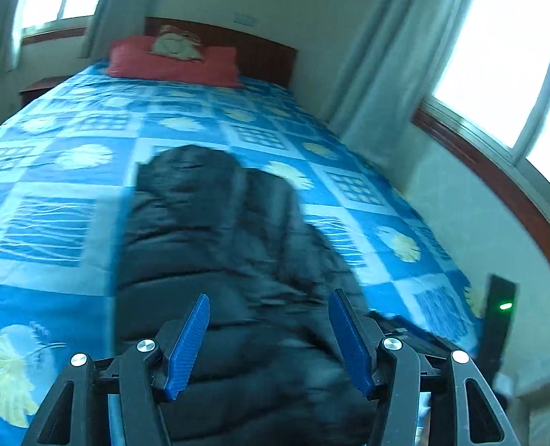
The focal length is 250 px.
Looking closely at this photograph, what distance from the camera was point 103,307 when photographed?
0.225 meters

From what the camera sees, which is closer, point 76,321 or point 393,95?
point 76,321

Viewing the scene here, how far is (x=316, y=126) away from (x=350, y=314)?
1.190m

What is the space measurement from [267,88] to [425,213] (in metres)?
1.302

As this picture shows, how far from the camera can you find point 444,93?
74.3cm

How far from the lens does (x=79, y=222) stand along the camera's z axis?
11.39 inches

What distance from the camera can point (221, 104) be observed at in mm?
934

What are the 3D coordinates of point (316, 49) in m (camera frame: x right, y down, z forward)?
(0.281, -1.169, 1.345)

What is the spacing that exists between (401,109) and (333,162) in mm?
323

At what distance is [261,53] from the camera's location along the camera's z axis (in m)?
1.493

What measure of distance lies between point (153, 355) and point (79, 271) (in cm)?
27.7

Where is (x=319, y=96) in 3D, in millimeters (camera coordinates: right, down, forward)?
(263, -753, 1311)

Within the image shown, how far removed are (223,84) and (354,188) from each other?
1.005 meters

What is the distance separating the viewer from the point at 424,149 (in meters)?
0.747

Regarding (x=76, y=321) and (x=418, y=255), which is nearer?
(x=76, y=321)

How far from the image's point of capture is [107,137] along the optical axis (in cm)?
48.8

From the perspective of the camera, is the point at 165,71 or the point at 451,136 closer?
the point at 451,136

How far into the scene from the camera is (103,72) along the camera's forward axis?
0.937m

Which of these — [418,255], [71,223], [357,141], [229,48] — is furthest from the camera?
[229,48]

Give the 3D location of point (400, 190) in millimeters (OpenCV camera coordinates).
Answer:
(472, -127, 845)

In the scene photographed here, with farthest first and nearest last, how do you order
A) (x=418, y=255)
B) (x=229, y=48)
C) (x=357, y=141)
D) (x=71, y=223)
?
(x=229, y=48) > (x=357, y=141) > (x=418, y=255) > (x=71, y=223)

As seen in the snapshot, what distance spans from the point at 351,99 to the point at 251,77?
1.006m

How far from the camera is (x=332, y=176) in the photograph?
2.390 feet
